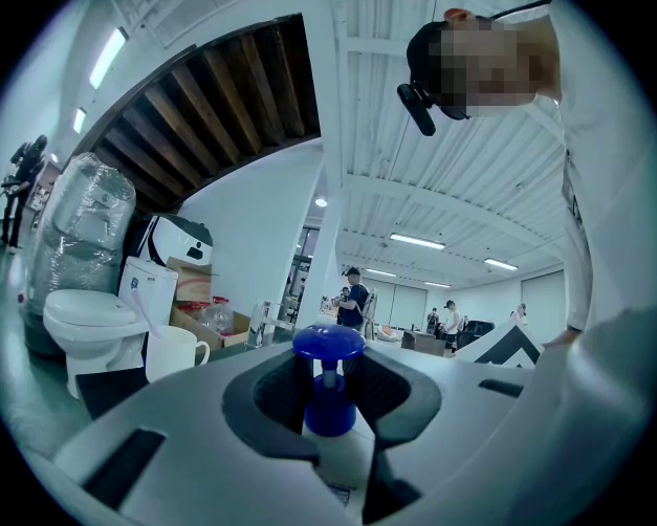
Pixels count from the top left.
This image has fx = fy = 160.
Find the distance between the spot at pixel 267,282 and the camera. 49.5in
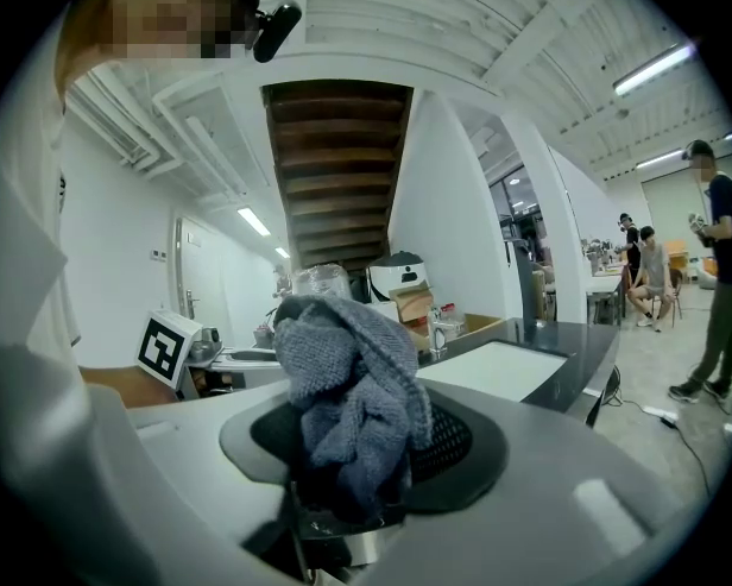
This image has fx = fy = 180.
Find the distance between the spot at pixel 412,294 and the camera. 53.9in
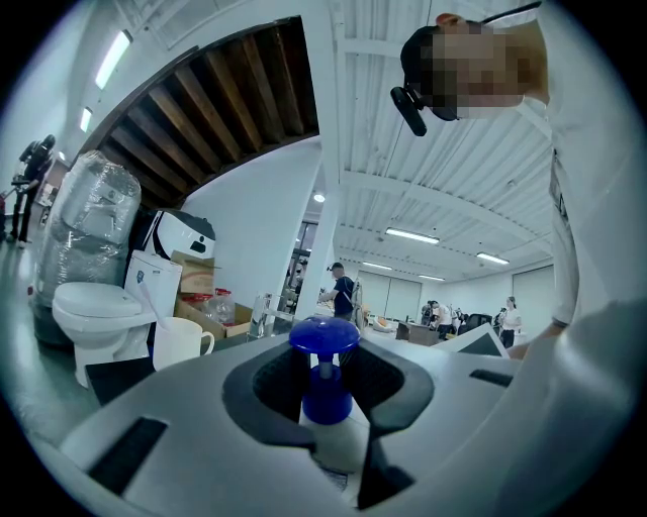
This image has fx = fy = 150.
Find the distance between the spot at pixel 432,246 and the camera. 139.6in
